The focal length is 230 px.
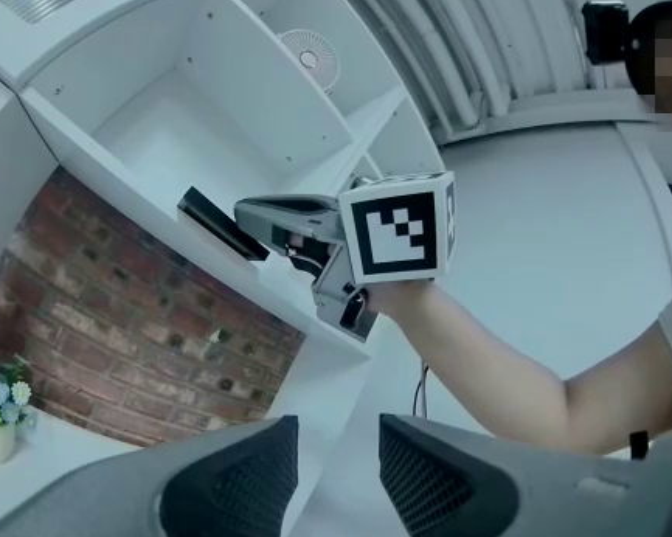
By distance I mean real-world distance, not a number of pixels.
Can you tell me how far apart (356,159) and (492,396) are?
16.91 inches

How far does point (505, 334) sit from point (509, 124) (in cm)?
120.4

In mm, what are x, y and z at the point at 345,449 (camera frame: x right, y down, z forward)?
(28, 626, 668)

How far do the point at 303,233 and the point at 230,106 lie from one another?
0.500m

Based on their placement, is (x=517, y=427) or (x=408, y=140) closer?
(x=517, y=427)

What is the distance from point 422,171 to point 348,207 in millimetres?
733

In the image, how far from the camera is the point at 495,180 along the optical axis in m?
1.001

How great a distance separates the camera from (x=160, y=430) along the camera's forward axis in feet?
1.374

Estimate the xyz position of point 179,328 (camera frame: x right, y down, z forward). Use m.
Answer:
(-0.369, 0.131, 0.480)

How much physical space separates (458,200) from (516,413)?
111.8 centimetres

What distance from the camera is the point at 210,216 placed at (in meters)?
0.247

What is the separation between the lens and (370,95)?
60.8 centimetres

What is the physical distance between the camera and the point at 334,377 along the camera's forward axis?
510mm

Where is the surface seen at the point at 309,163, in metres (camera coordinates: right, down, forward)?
(-0.061, -0.243, 0.529)

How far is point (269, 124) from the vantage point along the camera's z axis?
1.576 ft

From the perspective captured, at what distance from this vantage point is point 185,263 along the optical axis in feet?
1.622

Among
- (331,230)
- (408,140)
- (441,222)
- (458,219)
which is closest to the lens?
(441,222)

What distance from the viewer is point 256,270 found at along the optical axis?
0.305 meters

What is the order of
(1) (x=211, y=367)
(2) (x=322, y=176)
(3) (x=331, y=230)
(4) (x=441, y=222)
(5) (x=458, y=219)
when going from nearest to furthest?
(4) (x=441, y=222), (3) (x=331, y=230), (2) (x=322, y=176), (1) (x=211, y=367), (5) (x=458, y=219)

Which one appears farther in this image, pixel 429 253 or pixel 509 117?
pixel 509 117

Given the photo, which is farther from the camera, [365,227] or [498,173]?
[498,173]

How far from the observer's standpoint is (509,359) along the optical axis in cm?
17.6

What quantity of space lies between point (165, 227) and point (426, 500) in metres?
0.400
